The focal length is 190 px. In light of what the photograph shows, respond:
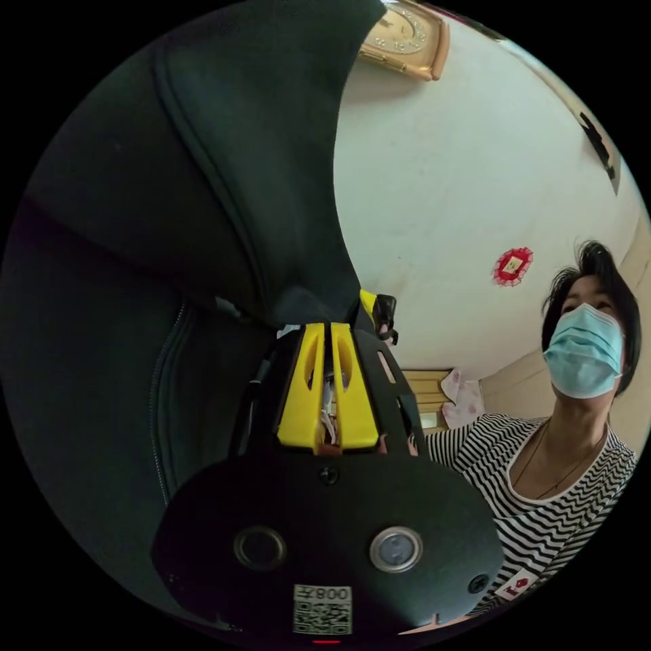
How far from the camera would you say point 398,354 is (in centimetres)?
205.7

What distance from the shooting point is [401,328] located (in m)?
1.591

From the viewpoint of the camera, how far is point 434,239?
835 mm

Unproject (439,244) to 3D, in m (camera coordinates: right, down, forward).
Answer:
(0.592, -0.460, 0.856)

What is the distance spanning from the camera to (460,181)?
54.5 centimetres

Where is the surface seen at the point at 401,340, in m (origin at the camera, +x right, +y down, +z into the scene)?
(0.719, 0.097, 1.781)

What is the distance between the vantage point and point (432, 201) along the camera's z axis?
662 mm

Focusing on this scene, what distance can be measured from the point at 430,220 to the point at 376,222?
275 millimetres

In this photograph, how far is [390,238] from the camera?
2.816ft

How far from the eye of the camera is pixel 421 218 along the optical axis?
743 millimetres

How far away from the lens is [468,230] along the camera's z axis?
74.9 centimetres

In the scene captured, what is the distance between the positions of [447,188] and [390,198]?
268mm

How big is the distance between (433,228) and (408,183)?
274mm

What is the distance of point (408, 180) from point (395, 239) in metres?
0.309

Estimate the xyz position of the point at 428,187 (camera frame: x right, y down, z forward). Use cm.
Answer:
(42.9, -60.9, 60.6)

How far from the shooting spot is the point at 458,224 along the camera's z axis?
73.6 centimetres
